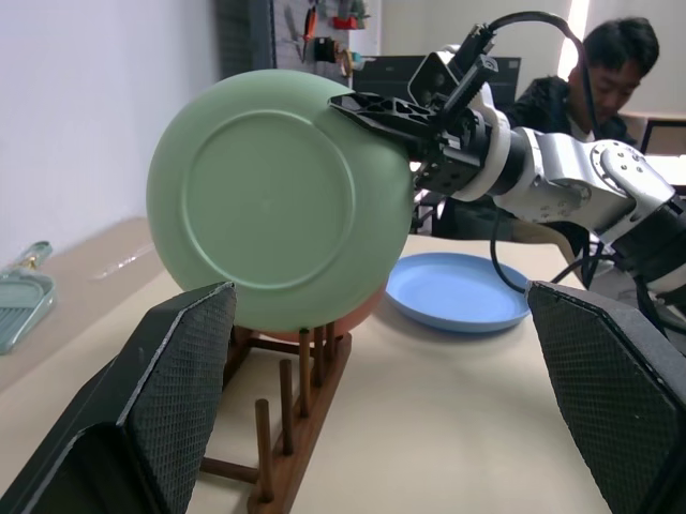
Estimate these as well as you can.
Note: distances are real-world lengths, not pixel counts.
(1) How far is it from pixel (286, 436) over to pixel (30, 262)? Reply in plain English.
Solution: From pixel (286, 436) to pixel (30, 262) it is 46.3 centimeters.
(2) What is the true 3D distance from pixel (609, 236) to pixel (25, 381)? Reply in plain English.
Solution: Straight-line distance, pixel (609, 236) to pixel (25, 381): 52.3 centimeters.
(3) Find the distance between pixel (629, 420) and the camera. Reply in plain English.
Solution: From where the picture was taken, pixel (629, 420) is about 6.7 centimeters away.
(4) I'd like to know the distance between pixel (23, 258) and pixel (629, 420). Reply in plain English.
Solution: The actual distance between pixel (23, 258) and pixel (629, 420) is close to 67.1 centimeters.
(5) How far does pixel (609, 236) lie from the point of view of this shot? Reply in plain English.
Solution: The distance from the camera to pixel (609, 236) is 33.0 centimeters.
